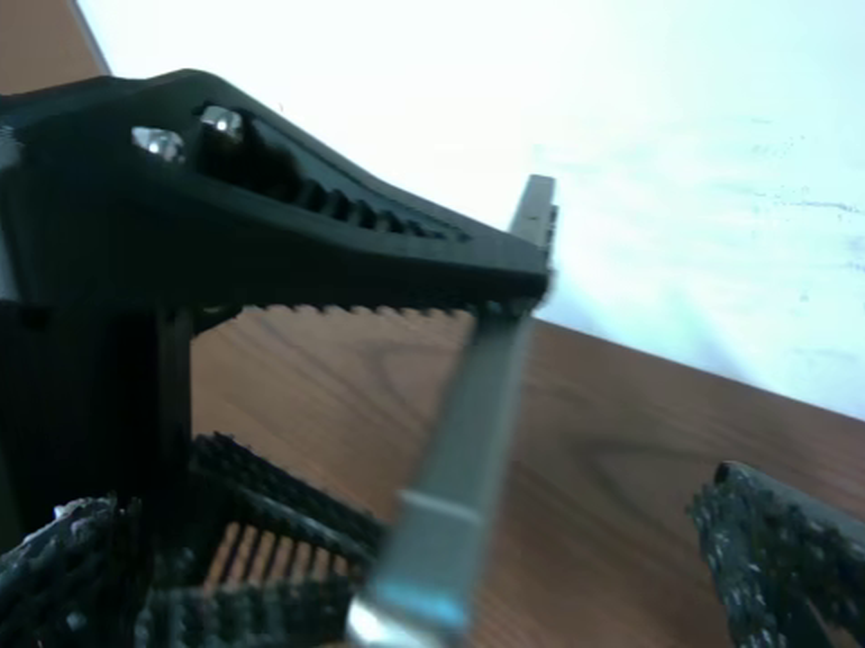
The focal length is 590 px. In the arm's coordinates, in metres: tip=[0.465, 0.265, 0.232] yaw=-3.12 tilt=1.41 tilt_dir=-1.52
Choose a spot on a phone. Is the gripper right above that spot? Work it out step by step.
Phone: pixel (462, 449)
Going straight down, the gripper lands: below the picture
Gap right in the picture ≈ 0.013 m
Gap up in the picture ≈ -0.012 m, after correcting for the viewing angle (in raw pixels, the point is above the landing spot)
Picture right, in the arm's axes = (cos(yaw), sin(yaw)) = (cos(-3.12), sin(-3.12)) = (-1.000, -0.022)
Picture up, in the arm's axes = (-sin(yaw), cos(yaw)) = (0.022, -1.000)
Move = gap right × picture right + gap up × picture up = 0.013 × (-1.000, -0.022) + (-0.012) × (0.022, -1.000) = (-0.013, 0.012) m
Target = tip + move = (0.465, 0.265) + (-0.013, 0.012) = (0.452, 0.277) m
Length of the move = √((-0.013)² + 0.012²) = 0.018 m
Lined up (within 0.02 m)? 0.018 < 0.02, so yes
